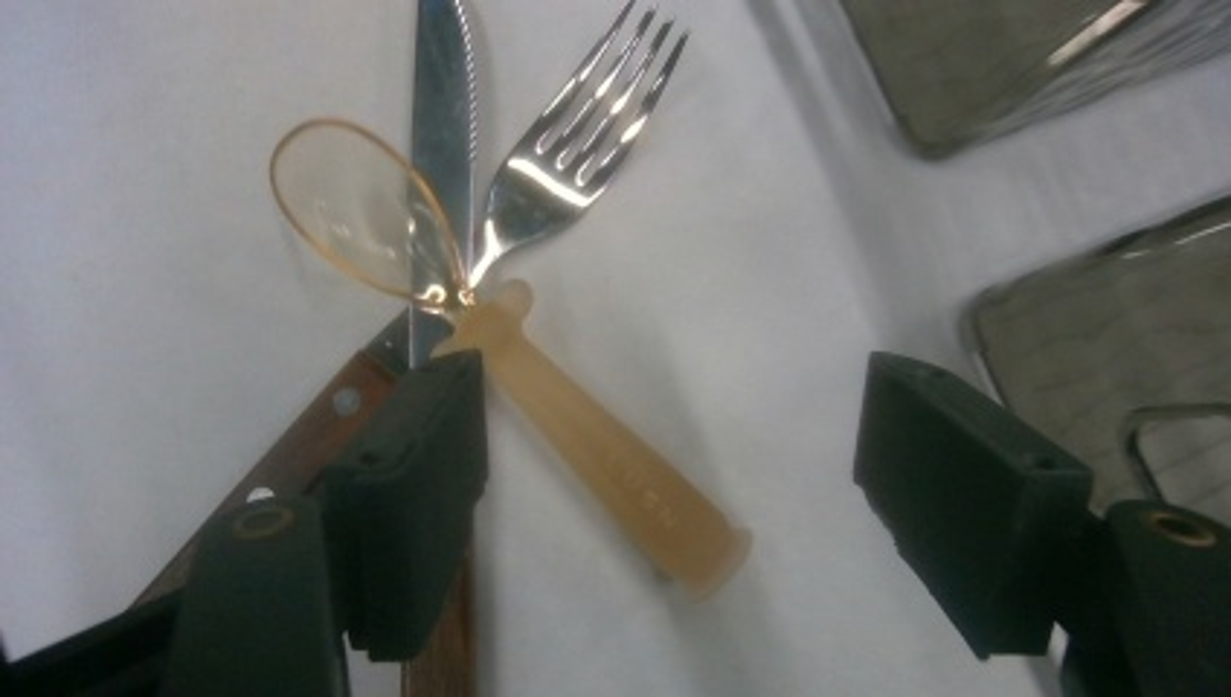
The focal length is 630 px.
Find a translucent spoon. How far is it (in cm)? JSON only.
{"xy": [355, 201], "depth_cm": 15.4}
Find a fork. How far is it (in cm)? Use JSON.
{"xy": [570, 152], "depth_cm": 16.1}
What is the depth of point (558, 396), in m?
0.14
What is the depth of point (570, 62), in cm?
16.5
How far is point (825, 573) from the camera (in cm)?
15.2
